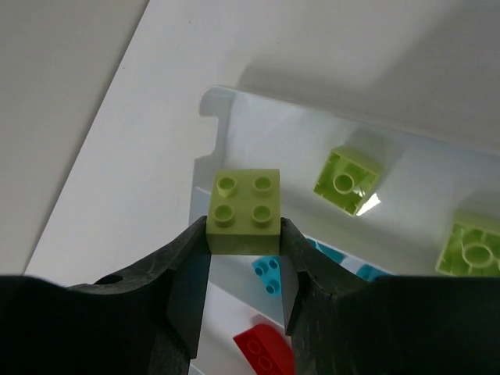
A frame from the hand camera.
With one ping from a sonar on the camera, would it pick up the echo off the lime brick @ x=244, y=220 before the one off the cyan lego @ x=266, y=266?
yes
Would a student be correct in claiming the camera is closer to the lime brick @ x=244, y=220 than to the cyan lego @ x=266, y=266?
yes
